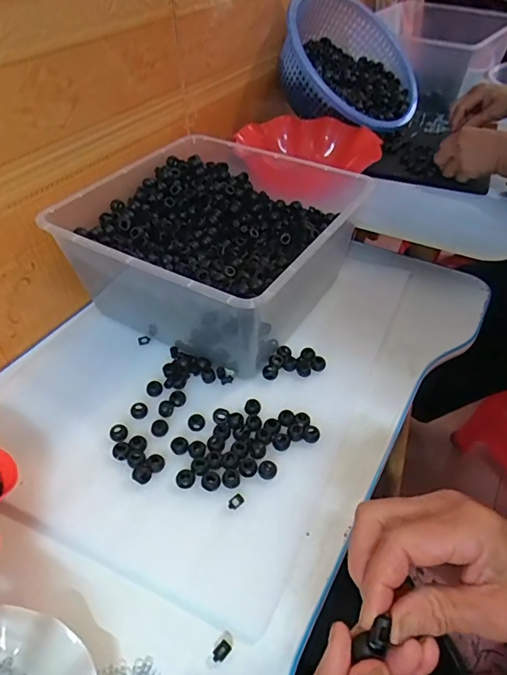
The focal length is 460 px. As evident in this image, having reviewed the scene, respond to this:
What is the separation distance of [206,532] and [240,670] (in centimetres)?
10.6

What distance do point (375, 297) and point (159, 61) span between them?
16.95 inches

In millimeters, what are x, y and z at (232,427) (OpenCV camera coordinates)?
(-21, 93, 475)

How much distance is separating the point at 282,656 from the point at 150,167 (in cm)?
58.9

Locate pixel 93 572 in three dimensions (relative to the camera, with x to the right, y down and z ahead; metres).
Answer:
(-0.136, 0.200, 0.392)

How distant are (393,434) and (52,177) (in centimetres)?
47.9

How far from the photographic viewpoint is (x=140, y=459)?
0.453 meters

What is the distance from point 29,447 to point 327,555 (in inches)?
12.22

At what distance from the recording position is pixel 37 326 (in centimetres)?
60.1

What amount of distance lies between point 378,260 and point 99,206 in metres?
0.405

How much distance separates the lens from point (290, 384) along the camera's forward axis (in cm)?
52.4

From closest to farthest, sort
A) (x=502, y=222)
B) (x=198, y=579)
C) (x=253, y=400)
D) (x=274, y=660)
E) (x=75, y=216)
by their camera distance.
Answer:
1. (x=274, y=660)
2. (x=198, y=579)
3. (x=253, y=400)
4. (x=75, y=216)
5. (x=502, y=222)

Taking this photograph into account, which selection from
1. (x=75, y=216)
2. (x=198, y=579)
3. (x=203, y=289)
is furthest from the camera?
(x=75, y=216)

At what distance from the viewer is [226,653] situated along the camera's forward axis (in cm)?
34.3

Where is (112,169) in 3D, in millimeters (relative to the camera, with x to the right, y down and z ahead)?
(-187, -224, 625)

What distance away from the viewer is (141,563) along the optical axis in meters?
0.395

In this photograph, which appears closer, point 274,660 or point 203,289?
point 274,660

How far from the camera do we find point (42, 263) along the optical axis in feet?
1.864

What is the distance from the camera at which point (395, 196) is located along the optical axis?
79.3 cm

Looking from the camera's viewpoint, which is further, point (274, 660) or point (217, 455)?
point (217, 455)

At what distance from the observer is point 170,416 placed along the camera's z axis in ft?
1.620

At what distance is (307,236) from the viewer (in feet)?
1.942

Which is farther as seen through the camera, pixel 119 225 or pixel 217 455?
pixel 119 225
